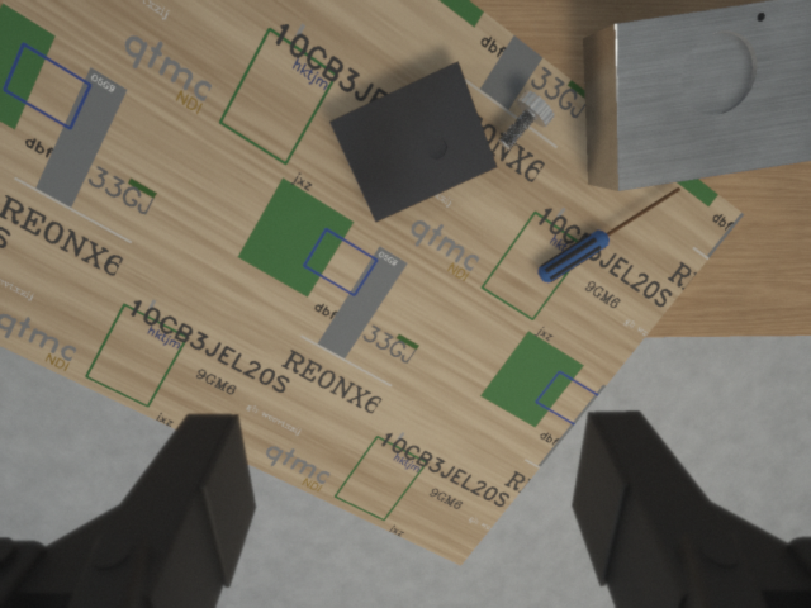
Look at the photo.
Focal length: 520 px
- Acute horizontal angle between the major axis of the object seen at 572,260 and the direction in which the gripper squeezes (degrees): 33
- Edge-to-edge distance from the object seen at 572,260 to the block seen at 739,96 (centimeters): 1.2
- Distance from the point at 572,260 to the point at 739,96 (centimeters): 15.7
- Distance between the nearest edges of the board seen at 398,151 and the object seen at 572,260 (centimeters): 9.0
